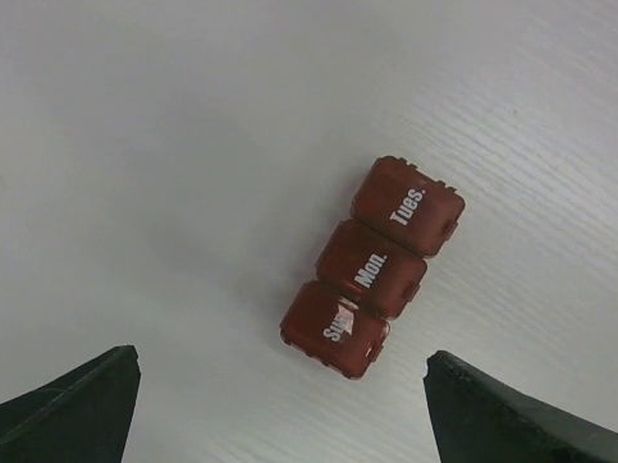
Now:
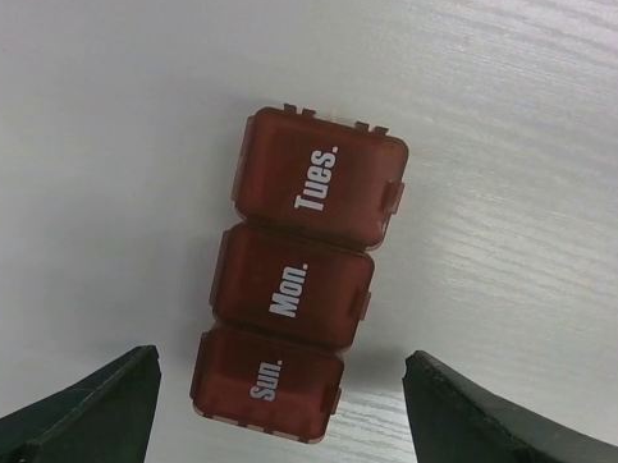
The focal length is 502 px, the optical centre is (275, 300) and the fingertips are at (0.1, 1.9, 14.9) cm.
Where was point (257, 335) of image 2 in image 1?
[340, 293]
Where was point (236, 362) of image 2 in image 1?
[319, 308]
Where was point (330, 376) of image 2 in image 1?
[378, 335]
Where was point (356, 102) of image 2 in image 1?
[443, 169]
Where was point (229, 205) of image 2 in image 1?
[348, 206]
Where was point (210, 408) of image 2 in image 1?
[291, 338]
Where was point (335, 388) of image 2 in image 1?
[379, 345]
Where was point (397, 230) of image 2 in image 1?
[447, 250]
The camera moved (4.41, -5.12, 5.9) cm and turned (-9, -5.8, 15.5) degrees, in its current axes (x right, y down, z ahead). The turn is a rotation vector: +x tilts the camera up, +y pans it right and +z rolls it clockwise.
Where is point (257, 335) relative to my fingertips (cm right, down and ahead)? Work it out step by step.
In image 1: (340, 293)
Lens distortion: small
Without the rotation = (340, 293) rotated by (9, 5.8, -15.5) degrees = (378, 188)
Disparity in y = 188 - 335 = -147 px
Pixels from centre = 188 - 300 = -112 px
Depth = (focal length * move down - pixels from centre * move ahead) / disparity = (502 * (-5.12) - (-112) * 5.9) / (-147) = (-2570.24 - (-660.8)) / (-147) = -1909.44 / (-147) = 13.0 cm
Right of the camera = (x - centre x) * depth / focal length = (257 - 275) * 13.0 / 502 = -0.5 cm
Down from the camera = (y - centre y) * depth / focal length = (335 - 300) * 13.0 / 502 = 0.9 cm
From the fingertips = (right, down, depth) - fingertips = (-0.5, 0.9, 13.0) - (0.1, 1.9, 14.9) = (-0.6, -1.0, -1.9) cm
Is that point where the fingertips would close? no
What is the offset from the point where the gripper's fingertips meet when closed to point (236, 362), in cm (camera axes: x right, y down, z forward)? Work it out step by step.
In image 1: (319, 308)
Lens distortion: small
Without the rotation = (319, 308) rotated by (9, 5.8, -15.5) degrees = (361, 210)
Disparity in y = 210 - 362 = -152 px
Pixels from centre = 210 - 300 = -90 px
Depth = (focal length * move down - pixels from centre * move ahead) / disparity = (502 * (-5.12) - (-90) * 5.9) / (-152) = (-2570.24 - (-531)) / (-152) = -2039.24 / (-152) = 13.4 cm
Right of the camera = (x - centre x) * depth / focal length = (236 - 275) * 13.4 / 502 = -1.0 cm
Down from the camera = (y - centre y) * depth / focal length = (362 - 300) * 13.4 / 502 = 1.7 cm
From the fingertips = (right, down, depth) - fingertips = (-1.0, 1.7, 13.4) - (0.1, 1.9, 14.9) = (-1.1, -0.2, -1.5) cm
Is that point where the fingertips would close? maybe
